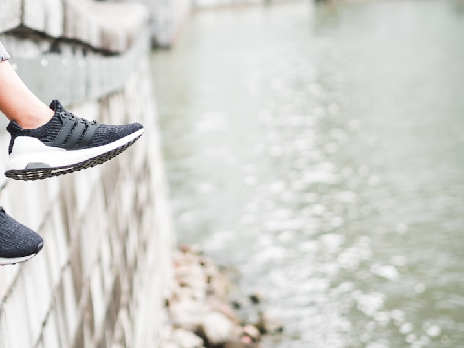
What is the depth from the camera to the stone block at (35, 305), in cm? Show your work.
Edge pixels: (25, 263), (34, 345)
Actual span across the line of sight ≈ 29.2 cm
Apparent span = √((34 - 25)² + (345 - 263)²) = 82 px
Focal length ≈ 760 px
Depth = focal length · actual span / apparent span = 760 · 29.2 / 82 = 270.6 cm
